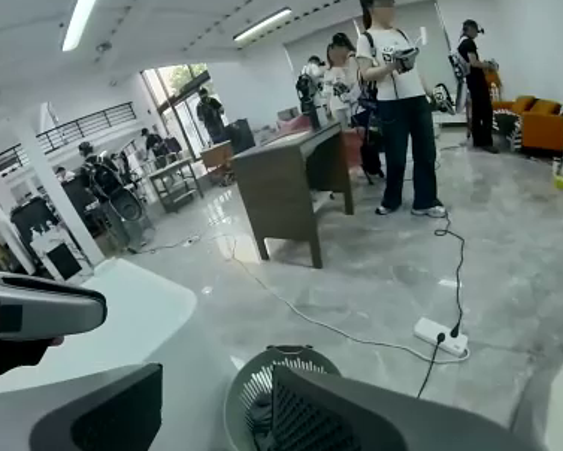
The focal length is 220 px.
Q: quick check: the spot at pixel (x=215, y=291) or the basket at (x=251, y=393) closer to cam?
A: Going with the basket at (x=251, y=393).
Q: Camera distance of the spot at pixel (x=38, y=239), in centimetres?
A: About 155.6 cm.
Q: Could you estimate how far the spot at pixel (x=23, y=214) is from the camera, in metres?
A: Depth: 1.722 m.
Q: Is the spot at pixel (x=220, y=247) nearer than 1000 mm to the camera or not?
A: no
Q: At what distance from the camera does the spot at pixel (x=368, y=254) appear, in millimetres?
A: Somewhere near 1416 mm.
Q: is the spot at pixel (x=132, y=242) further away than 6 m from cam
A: no
